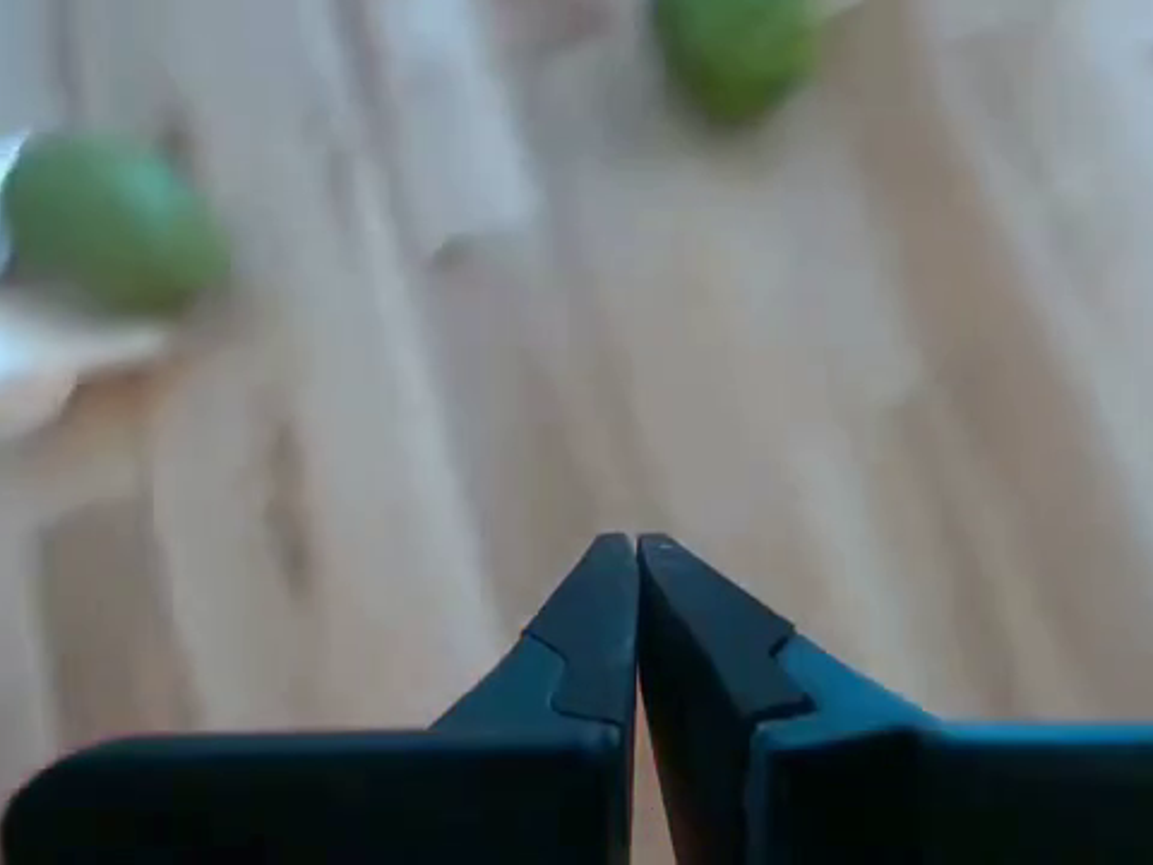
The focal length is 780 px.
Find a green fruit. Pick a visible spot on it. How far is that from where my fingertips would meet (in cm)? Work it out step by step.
Where the fingertips would meet: pixel (647, 565), depth ≈ 10.9 cm
Green fruit: pixel (111, 224), depth ≈ 20.9 cm
Forward = object depth - fingertip depth = 20.9 - 10.9 = 10.0 cm
Right of the fingertips ≈ -13.5 cm
Down from the fingertips ≈ -7.5 cm
Straight-line distance = √(forward² + right² + down²) = √(10.0² + (-13.5)² + (-7.5)²) = 18.4 cm
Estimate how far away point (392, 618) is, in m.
0.213
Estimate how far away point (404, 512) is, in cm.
21.9
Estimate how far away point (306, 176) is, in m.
0.244
